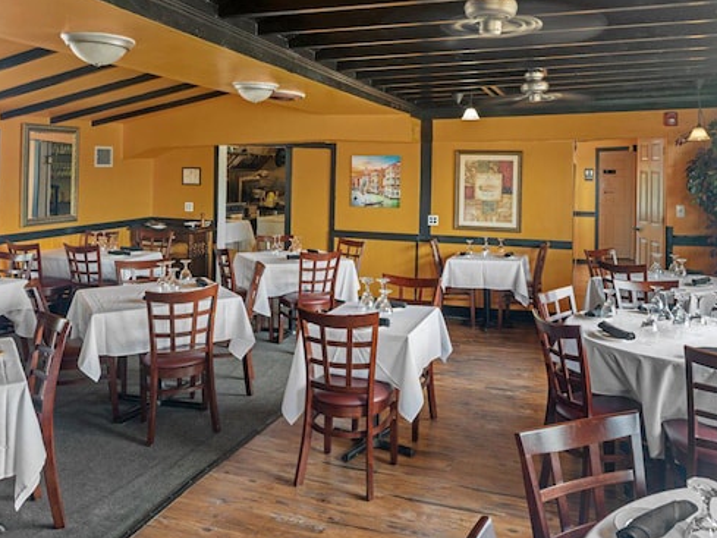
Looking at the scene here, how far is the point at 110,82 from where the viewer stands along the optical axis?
7284mm

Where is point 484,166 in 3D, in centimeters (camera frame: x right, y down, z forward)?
(168, -137, 806)

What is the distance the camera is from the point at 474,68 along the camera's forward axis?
5350mm

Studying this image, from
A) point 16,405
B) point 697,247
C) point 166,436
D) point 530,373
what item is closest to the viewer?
point 16,405

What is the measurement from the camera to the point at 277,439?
424 centimetres

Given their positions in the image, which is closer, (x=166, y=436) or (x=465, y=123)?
(x=166, y=436)

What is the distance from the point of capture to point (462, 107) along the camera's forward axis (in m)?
7.85

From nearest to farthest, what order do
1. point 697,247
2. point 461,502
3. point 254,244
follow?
point 461,502 → point 697,247 → point 254,244

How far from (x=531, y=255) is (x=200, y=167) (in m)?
5.37

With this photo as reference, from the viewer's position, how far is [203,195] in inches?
390

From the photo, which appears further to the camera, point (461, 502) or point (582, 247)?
point (582, 247)

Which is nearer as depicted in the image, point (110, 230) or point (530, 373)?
point (530, 373)

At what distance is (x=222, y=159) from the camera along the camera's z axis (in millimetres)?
9817

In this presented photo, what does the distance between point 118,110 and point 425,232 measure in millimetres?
4657

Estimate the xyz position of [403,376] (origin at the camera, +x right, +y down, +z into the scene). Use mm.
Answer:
(271, 629, 3613)

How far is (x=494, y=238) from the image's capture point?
26.5ft

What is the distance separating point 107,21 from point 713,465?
3692mm

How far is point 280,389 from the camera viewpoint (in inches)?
208

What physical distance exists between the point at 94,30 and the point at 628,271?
187 inches

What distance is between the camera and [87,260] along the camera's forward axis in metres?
6.64

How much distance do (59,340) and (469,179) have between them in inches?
239

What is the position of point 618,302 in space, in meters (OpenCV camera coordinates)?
(2.00, 0.26, 4.63)

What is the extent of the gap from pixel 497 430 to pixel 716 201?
3783 mm
